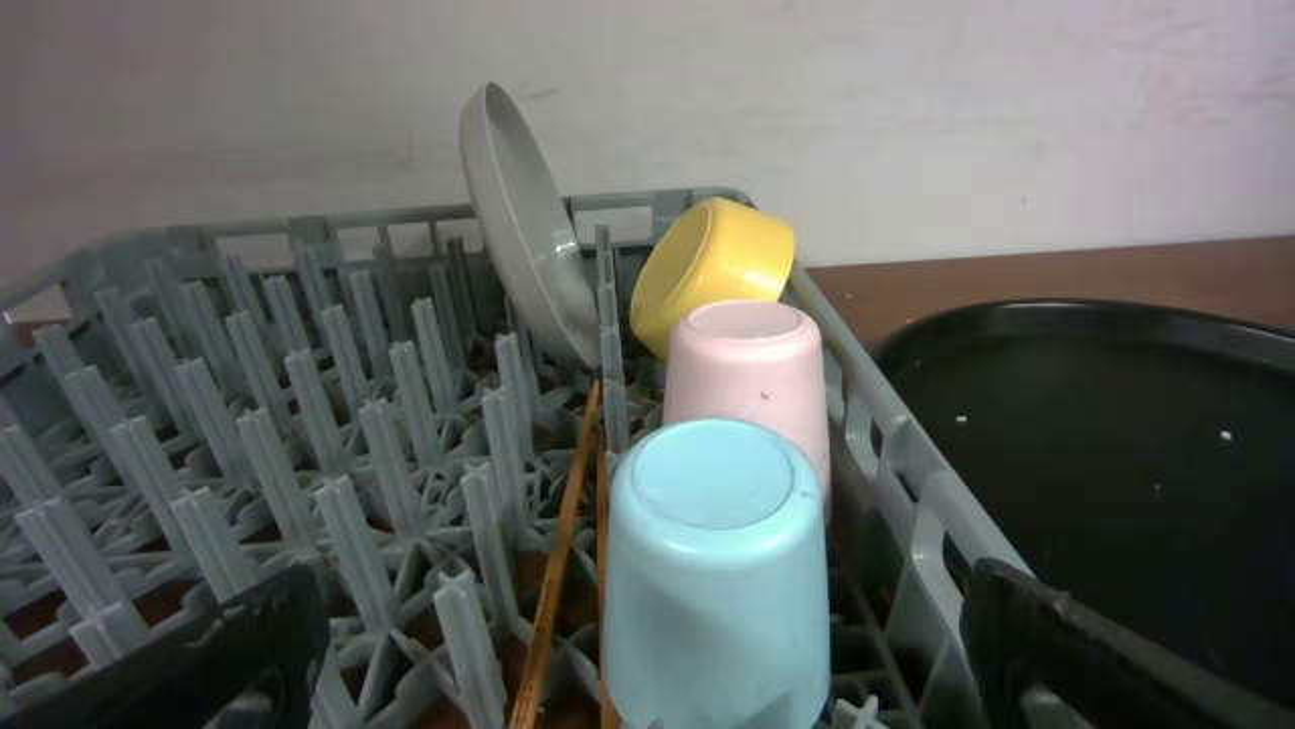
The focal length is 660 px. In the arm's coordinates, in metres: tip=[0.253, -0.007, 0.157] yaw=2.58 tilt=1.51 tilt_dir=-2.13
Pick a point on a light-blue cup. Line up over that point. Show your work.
Light-blue cup: pixel (717, 659)
Spot straight below the gripper: below the image
Error right in the image ≈ 0.015 m
Error up in the image ≈ 0.040 m
Image right, in the arm's axes = (cos(yaw), sin(yaw)) = (cos(2.58), sin(2.58)) = (-0.846, 0.533)
Image up, in the arm's axes = (-sin(yaw), cos(yaw)) = (-0.533, -0.846)
Move = error right × image right + error up × image up = 0.015 × (-0.846, 0.533) + 0.040 × (-0.533, -0.846) = (-0.034, -0.026) m
Target = tip + move = (0.253, -0.007) + (-0.034, -0.026) = (0.219, -0.033) m
Distance to move = √((-0.034)² + (-0.026)²) = 0.043 m
Lined up to begin with (within 0.02 m)? 0.043 ≥ 0.02, so no
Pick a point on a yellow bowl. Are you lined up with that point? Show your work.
Yellow bowl: pixel (721, 256)
Spot straight below the gripper: below the image
Error right in the image ≈ 0.038 m
Error up in the image ≈ 0.276 m
Image right, in the arm's axes = (cos(yaw), sin(yaw)) = (cos(2.58), sin(2.58)) = (-0.846, 0.533)
Image up, in the arm's axes = (-sin(yaw), cos(yaw)) = (-0.533, -0.846)
Move = error right × image right + error up × image up = 0.038 × (-0.846, 0.533) + 0.276 × (-0.533, -0.846) = (-0.179, -0.213) m
Target = tip + move = (0.253, -0.007) + (-0.179, -0.213) = (0.074, -0.220) m
Distance to move = √((-0.179)² + (-0.213)²) = 0.278 m
Lined up (within 0.02 m)? 0.278 ≥ 0.02, so no
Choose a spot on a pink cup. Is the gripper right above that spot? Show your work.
Pink cup: pixel (743, 367)
Spot straight below the gripper: below the image
Error right in the image ≈ 0.032 m
Error up in the image ≈ 0.133 m
Image right, in the arm's axes = (cos(yaw), sin(yaw)) = (cos(2.58), sin(2.58)) = (-0.846, 0.533)
Image up, in the arm's axes = (-sin(yaw), cos(yaw)) = (-0.533, -0.846)
Move = error right × image right + error up × image up = 0.032 × (-0.846, 0.533) + 0.133 × (-0.533, -0.846) = (-0.098, -0.095) m
Target = tip + move = (0.253, -0.007) + (-0.098, -0.095) = (0.155, -0.102) m
Distance to move = √((-0.098)² + (-0.095)²) = 0.136 m
Lined up (within 0.02 m)? 0.136 ≥ 0.02, so no
